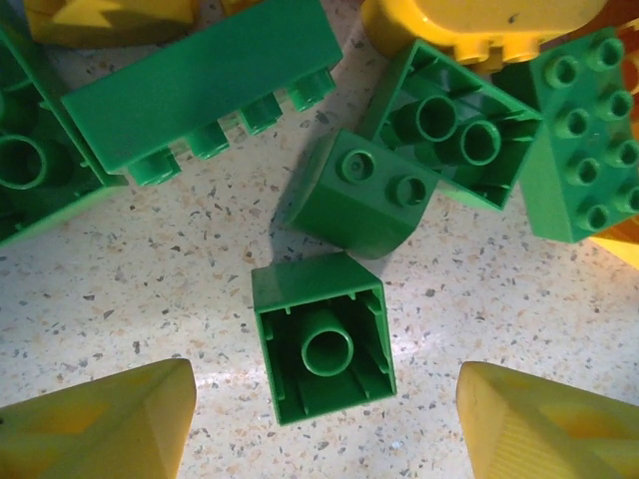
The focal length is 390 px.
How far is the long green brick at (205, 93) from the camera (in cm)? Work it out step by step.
Real size ~ 6.2 cm
Opposite edges: (93, 148), (332, 33)
Size in the image = sqrt((332 - 93)**2 + (148 - 33)**2) = 265 px
Distance from the camera = focal length * real size / size in the image = 390 * 6.2 / 265 = 9.1 cm
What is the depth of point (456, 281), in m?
0.146
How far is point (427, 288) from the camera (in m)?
0.144
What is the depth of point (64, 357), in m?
0.123
